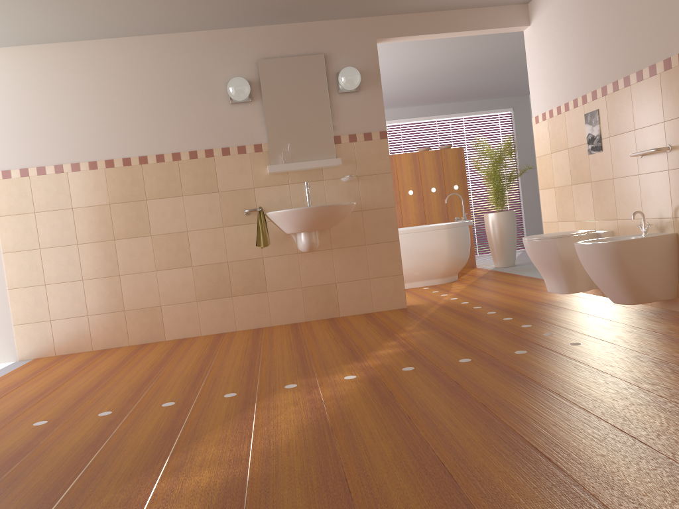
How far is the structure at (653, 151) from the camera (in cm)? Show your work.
Endpoints: (630, 156), (671, 147)
Actual size ~ 24.1 cm
Size in the image = sqrt((671 - 630)**2 + (156 - 147)**2) = 42 px
Focal length ~ 590 px
Distance from the camera = focal length * actual size / size in the image = 590 * 24.1 / 42 = 338.5 cm
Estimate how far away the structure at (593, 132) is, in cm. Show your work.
Endpoints: (591, 111), (595, 153)
Actual size ~ 28.0 cm
Size in the image = sqrt((595 - 591)**2 + (153 - 111)**2) = 42 px
Distance from the camera = focal length * actual size / size in the image = 590 * 28.0 / 42 = 393.3 cm
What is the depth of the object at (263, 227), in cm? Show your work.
Endpoints: (261, 206), (261, 248)
Actual size ~ 30.3 cm
Size in the image = 248 - 206 = 42 px
Distance from the camera = focal length * actual size / size in the image = 590 * 30.3 / 42 = 425.6 cm
